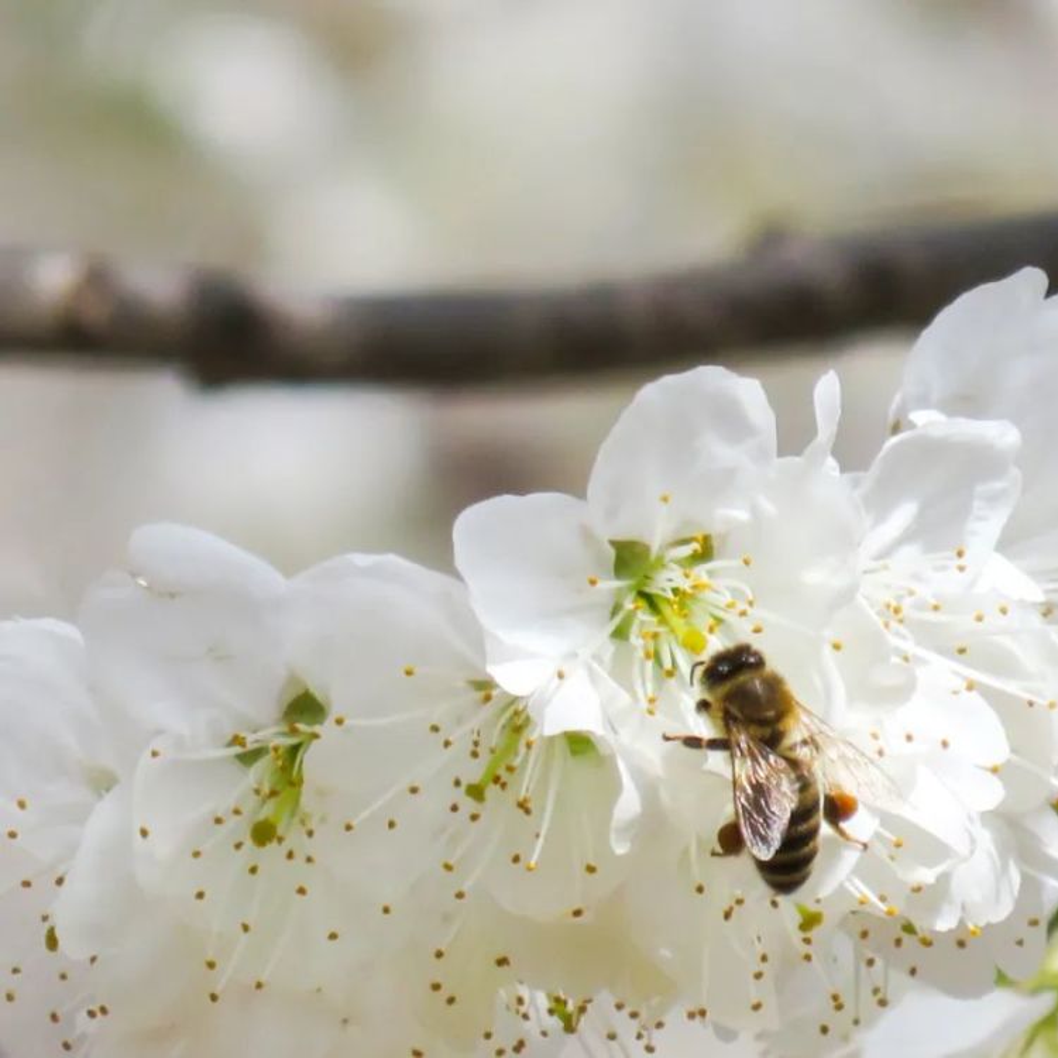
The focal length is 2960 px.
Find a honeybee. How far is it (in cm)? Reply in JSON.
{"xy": [780, 768], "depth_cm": 15.2}
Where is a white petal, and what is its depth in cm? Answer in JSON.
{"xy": [188, 634], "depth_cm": 15.3}
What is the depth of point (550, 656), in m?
0.15
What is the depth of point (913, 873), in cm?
15.5
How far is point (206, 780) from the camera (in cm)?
15.6
